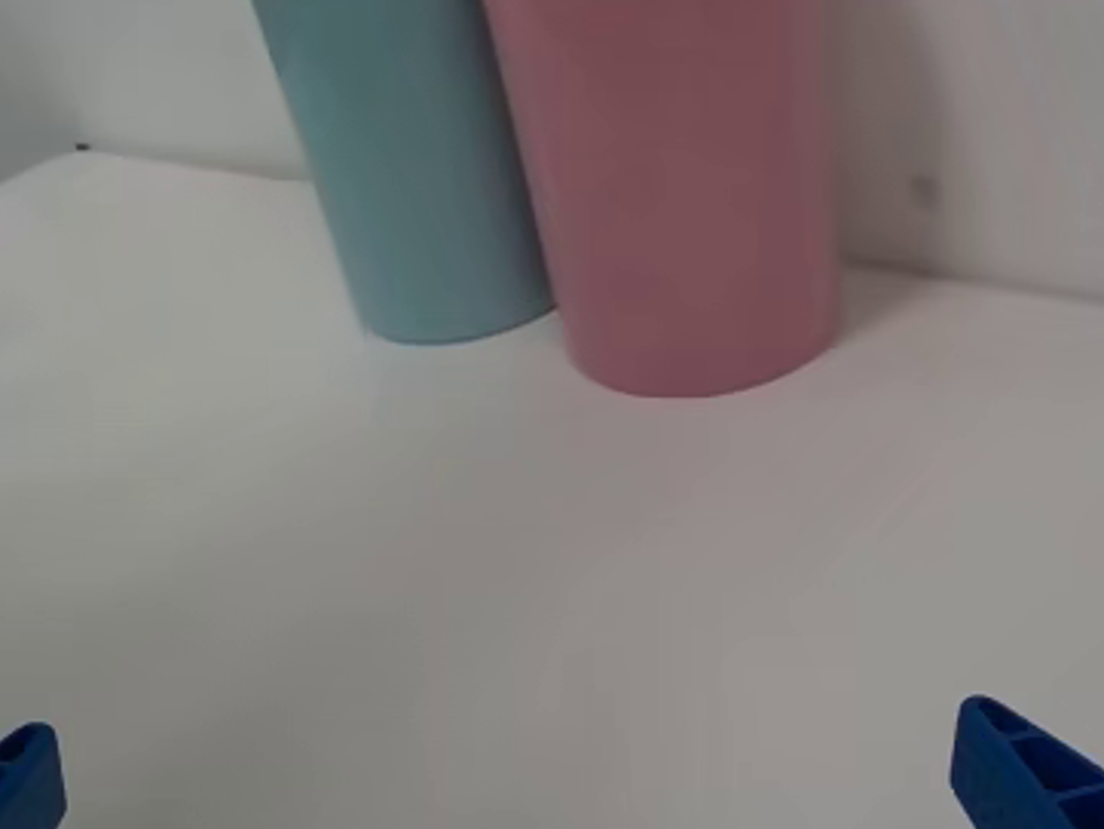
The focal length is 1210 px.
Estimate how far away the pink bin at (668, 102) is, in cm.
57.0
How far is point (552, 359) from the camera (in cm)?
66.6
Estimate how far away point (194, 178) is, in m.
1.05
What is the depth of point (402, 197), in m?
0.66
